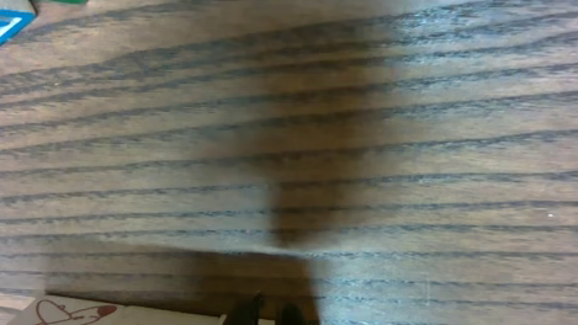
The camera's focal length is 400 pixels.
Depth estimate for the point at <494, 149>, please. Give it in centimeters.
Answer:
~9.9 centimeters
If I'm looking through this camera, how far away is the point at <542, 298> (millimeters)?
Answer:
~108 millimeters
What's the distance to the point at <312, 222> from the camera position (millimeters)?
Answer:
~110 millimeters
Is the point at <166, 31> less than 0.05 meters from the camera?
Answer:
no
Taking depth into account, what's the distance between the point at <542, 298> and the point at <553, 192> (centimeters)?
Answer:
~3.0 centimeters
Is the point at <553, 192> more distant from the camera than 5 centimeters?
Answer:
yes
